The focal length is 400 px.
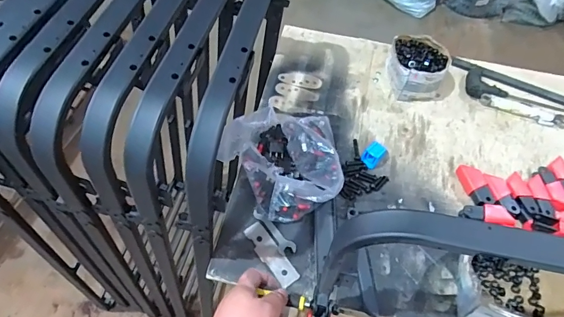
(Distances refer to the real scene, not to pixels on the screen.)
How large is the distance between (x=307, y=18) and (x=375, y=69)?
51.84 inches

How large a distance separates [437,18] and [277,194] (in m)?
2.266

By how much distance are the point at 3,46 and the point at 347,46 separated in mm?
707

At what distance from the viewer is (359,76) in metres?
0.902

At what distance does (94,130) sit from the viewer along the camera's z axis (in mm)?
426

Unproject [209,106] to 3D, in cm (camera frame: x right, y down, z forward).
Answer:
(-7.7, -5.6, 42.3)

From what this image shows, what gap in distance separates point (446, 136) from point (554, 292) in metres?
0.336

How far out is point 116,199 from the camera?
1.703 ft

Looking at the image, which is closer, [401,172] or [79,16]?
[79,16]

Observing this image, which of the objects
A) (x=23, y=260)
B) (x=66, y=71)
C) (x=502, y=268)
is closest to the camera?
(x=66, y=71)

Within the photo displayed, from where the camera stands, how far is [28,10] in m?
0.508

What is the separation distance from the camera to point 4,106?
0.437 metres

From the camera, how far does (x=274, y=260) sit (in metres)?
0.653

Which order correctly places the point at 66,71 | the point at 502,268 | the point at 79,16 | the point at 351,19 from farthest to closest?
the point at 351,19 > the point at 502,268 > the point at 79,16 > the point at 66,71

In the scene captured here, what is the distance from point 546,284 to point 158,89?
657 millimetres

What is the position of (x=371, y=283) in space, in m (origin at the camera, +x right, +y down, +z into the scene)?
(0.141, 0.198, 0.630)

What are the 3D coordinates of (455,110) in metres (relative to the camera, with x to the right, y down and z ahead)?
(0.380, -0.105, 0.869)

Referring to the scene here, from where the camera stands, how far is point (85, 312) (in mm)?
1298

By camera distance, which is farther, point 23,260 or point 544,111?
point 23,260

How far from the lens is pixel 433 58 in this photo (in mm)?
863

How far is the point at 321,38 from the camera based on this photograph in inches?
38.19

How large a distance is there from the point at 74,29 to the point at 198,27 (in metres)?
0.152

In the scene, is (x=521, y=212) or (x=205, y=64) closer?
(x=205, y=64)
